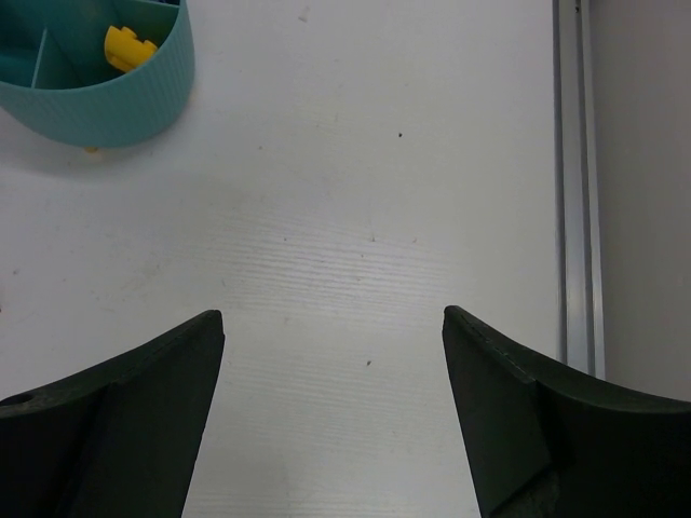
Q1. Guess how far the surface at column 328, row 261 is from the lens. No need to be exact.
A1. Around 353mm

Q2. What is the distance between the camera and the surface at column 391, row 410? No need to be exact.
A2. Around 337mm

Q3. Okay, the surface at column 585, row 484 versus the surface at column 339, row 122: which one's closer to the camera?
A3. The surface at column 585, row 484

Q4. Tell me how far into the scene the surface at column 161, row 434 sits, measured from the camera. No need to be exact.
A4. Around 99mm

